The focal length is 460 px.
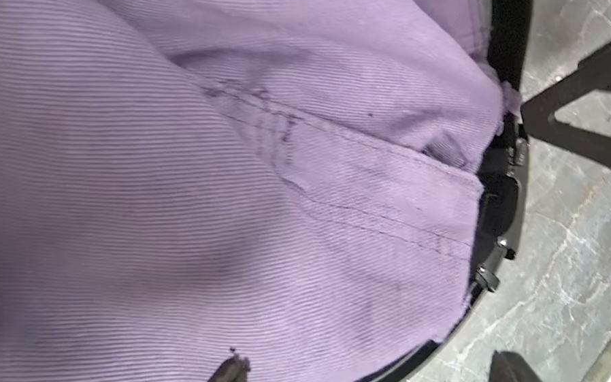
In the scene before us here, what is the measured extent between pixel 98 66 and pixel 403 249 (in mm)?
124

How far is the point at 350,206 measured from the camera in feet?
0.576

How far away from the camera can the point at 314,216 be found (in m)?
0.172

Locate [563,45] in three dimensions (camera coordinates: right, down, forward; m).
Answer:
(0.177, -0.093, 0.282)

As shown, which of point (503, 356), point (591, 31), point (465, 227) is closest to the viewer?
point (503, 356)

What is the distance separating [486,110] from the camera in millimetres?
197

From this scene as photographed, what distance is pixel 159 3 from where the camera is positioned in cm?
15.7

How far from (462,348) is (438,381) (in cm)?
2.1

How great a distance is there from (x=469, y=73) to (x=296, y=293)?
0.114m

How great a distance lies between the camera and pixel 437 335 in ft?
0.679

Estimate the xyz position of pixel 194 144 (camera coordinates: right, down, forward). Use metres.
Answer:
(-0.035, -0.016, 0.158)

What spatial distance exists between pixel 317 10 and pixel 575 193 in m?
0.222

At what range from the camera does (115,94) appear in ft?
0.496

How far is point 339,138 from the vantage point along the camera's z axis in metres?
0.170

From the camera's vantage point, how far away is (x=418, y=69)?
0.182 meters

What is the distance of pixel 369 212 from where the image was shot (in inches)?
6.98

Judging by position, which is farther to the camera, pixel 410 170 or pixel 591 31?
pixel 591 31

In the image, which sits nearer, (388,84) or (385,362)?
(388,84)

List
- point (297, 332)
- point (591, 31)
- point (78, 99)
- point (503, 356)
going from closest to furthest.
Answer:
point (503, 356)
point (78, 99)
point (297, 332)
point (591, 31)

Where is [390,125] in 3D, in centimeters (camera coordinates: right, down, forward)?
(3.5, -2.6, 18.2)

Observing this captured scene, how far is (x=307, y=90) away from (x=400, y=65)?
0.134 ft

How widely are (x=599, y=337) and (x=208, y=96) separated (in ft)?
0.959

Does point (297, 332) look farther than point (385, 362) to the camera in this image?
No
